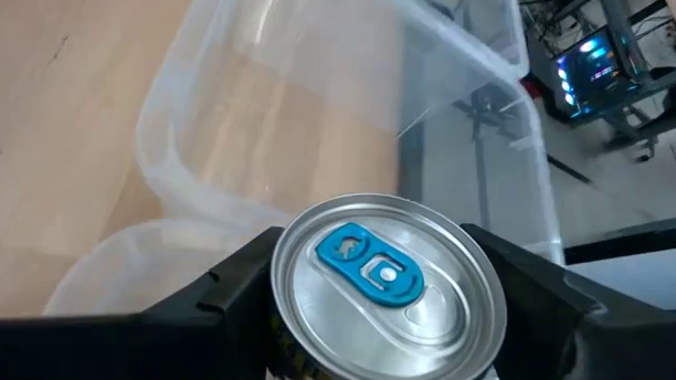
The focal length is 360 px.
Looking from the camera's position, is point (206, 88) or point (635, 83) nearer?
point (206, 88)

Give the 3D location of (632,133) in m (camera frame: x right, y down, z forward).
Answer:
(2.347, -0.453, 2.866)

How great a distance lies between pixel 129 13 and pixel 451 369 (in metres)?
0.351

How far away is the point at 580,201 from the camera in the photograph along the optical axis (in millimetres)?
2345

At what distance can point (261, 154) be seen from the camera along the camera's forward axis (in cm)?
31.5

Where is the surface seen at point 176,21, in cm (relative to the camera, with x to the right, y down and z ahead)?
(-14.5, -15.1, 31.7)

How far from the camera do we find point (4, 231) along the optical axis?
210 millimetres

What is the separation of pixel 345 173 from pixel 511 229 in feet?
0.525

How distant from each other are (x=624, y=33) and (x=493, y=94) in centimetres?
306.4

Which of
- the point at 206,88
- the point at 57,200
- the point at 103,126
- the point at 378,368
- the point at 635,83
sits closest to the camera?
the point at 378,368

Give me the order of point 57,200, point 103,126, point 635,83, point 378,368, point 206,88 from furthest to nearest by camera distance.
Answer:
point 635,83 → point 206,88 → point 103,126 → point 57,200 → point 378,368

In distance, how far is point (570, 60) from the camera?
2.755 metres

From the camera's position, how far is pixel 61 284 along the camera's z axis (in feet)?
0.699

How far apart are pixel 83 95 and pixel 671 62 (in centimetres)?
360.1

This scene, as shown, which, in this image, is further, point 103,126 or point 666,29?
point 666,29

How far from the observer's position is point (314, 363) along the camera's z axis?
71 mm

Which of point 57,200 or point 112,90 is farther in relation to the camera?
point 112,90

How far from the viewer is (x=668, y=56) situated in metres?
2.625

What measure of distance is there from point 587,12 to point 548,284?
12.500ft

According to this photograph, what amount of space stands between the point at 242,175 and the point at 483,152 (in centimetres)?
20.6

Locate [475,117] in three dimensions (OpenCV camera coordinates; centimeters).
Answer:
(12.4, -6.5, 32.6)

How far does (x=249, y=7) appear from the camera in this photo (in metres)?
0.366

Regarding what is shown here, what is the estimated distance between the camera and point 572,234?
215.9cm
